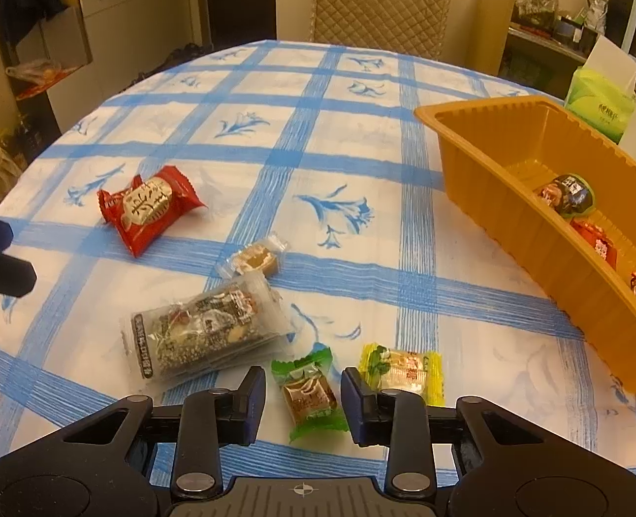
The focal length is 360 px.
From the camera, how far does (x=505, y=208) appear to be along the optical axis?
0.718ft

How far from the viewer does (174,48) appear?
245.1cm

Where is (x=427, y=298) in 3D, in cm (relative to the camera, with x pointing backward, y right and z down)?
(-21.5, 6.6, 2.3)

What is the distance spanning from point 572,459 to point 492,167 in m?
0.183

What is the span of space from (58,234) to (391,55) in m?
0.537

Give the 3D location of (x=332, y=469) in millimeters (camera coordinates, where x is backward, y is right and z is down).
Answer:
(-148, 7, 96)

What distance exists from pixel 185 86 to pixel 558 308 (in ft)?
1.570

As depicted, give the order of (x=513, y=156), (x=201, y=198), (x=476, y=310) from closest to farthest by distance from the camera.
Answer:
(x=476, y=310)
(x=201, y=198)
(x=513, y=156)

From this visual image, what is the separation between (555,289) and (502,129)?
16.1 centimetres

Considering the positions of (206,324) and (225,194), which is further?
(225,194)

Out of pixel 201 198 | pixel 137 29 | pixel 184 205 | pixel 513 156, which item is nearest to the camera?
pixel 184 205

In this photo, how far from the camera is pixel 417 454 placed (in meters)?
0.063

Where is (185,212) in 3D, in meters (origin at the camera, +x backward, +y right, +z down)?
(-0.258, -0.097, -0.035)

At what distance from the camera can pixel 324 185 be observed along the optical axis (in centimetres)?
28.2

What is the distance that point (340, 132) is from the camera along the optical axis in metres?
0.341

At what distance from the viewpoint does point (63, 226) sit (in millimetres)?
250

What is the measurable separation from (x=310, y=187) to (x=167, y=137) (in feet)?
0.557

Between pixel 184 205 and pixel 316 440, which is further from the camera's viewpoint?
pixel 184 205

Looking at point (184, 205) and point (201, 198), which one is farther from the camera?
point (201, 198)

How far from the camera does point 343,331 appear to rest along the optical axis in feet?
0.651

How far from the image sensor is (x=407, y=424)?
7.5cm

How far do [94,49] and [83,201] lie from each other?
216.3 centimetres

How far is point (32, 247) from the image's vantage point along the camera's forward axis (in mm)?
234
